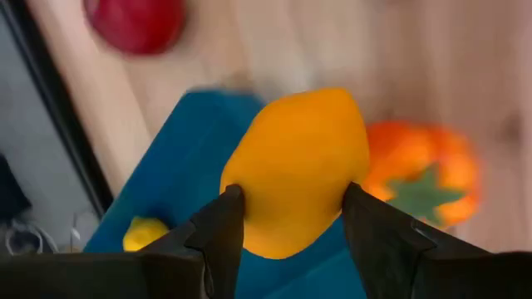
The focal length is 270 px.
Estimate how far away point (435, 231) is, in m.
0.068
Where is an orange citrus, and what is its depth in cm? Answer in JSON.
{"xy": [296, 169], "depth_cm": 9.4}
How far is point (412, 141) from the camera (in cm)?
14.9
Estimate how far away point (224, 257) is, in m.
0.073
